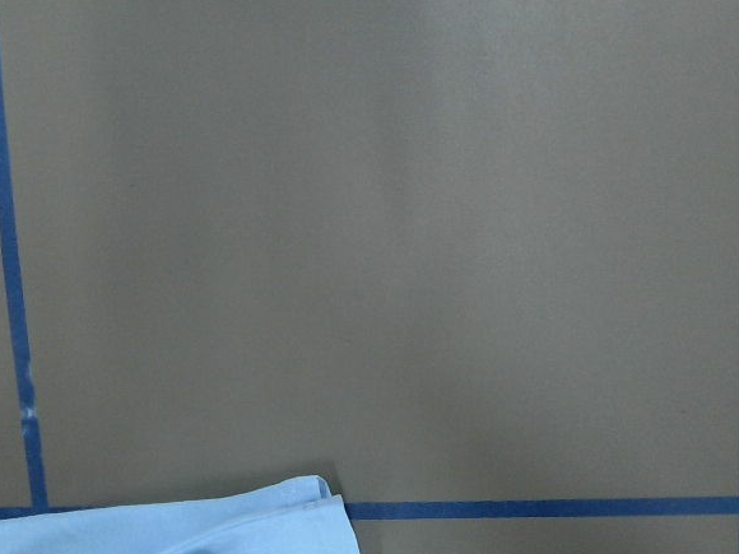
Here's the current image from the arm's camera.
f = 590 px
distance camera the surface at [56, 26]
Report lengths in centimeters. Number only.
31.7
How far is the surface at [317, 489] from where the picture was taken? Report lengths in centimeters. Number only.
32.6
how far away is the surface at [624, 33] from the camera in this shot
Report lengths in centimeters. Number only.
29.6
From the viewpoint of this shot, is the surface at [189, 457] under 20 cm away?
Nope.
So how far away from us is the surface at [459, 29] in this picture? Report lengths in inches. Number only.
11.9
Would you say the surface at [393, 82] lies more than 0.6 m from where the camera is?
Nope.
